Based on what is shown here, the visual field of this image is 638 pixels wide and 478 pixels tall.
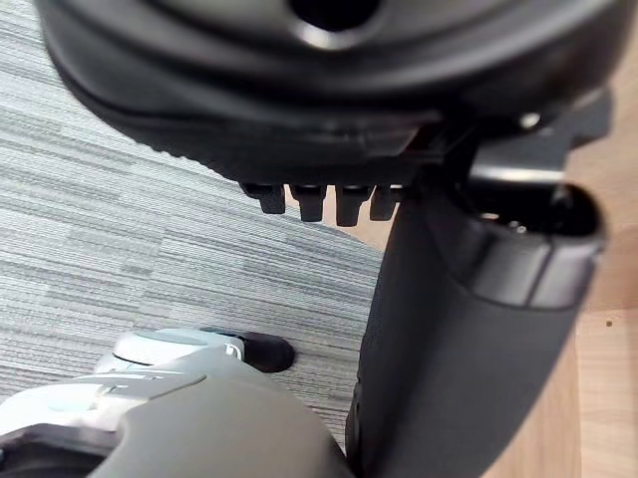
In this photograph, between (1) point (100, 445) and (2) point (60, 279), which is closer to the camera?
(1) point (100, 445)

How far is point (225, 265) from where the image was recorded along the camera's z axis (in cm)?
60.2

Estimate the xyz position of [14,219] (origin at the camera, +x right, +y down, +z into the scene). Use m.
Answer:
(-0.555, -0.061, 0.515)

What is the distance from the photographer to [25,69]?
1.882ft

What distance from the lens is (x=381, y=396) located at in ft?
0.21

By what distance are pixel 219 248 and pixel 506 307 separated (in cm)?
61.7

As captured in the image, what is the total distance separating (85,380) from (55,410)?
1.9cm

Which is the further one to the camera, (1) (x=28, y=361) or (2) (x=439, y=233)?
(1) (x=28, y=361)

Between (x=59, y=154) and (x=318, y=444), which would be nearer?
(x=318, y=444)

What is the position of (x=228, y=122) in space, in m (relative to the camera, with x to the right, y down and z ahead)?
(-0.016, -0.020, 0.046)

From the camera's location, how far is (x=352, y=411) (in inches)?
3.25

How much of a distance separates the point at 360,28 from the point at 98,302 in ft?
2.13

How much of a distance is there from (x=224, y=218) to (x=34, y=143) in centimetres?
36.6

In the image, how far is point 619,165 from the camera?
0.911 ft

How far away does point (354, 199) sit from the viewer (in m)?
0.10

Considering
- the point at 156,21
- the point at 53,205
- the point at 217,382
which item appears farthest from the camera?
the point at 53,205

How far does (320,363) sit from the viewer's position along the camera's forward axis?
612mm

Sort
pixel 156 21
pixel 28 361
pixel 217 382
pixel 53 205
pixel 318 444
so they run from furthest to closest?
1. pixel 53 205
2. pixel 28 361
3. pixel 217 382
4. pixel 318 444
5. pixel 156 21

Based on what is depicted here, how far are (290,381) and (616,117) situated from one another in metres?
0.59

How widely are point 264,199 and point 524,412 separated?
9.4cm

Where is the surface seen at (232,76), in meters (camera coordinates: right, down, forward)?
(-0.013, -0.024, 0.040)

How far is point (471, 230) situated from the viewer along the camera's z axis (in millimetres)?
43

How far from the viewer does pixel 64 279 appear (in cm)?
51.9
